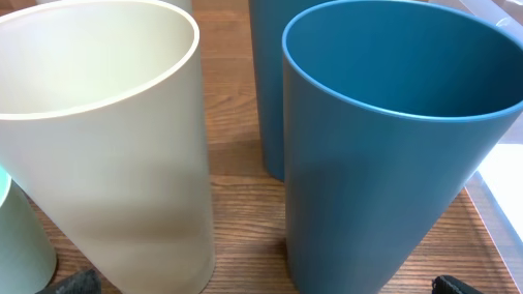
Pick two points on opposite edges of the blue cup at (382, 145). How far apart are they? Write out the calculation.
Actual size ≈ 8.2 cm
Edges: (284, 67), (451, 201)
Apparent size = sqrt((451 - 284)^2 + (201 - 67)^2) = 214 px
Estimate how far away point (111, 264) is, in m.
0.16
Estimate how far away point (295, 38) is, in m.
0.14
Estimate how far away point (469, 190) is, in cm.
28.3
